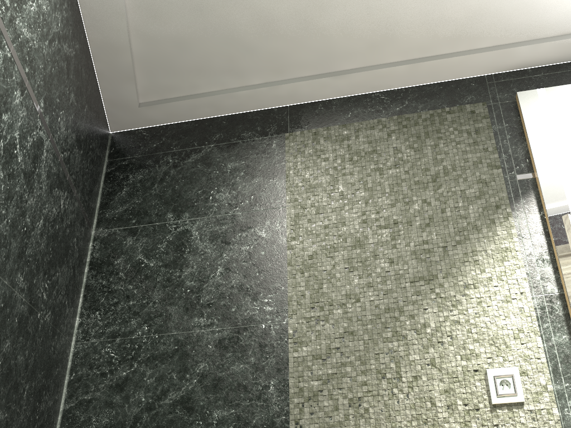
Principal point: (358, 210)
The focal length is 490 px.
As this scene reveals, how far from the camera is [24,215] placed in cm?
155

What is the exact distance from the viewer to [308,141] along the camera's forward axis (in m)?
2.52

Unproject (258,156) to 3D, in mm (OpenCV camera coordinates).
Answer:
(-520, -281, 2534)

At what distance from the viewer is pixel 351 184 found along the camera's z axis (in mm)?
2375

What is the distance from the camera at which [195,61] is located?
92.2 inches

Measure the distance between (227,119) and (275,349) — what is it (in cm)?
129

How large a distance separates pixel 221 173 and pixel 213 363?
951mm

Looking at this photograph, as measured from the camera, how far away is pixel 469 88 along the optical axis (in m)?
2.50

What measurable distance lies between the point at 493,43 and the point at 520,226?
2.97 ft

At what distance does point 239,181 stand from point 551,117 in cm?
156

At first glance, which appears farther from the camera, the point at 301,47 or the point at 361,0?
the point at 301,47

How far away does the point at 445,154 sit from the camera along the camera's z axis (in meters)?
2.36

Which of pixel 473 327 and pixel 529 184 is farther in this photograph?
pixel 529 184

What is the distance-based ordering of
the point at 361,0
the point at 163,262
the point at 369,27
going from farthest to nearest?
the point at 163,262, the point at 369,27, the point at 361,0

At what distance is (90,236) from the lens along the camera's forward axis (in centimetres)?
247

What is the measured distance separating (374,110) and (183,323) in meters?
1.40

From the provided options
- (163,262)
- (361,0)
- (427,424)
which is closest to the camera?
(427,424)

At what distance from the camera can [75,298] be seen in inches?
89.1

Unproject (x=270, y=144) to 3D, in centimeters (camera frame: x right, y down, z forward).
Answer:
(-46, -34, 255)

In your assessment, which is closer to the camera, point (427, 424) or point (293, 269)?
point (427, 424)

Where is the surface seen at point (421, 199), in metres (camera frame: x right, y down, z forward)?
(0.29, -0.05, 2.28)

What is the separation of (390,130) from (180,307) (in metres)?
1.32

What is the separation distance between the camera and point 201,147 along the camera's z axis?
2.62 m
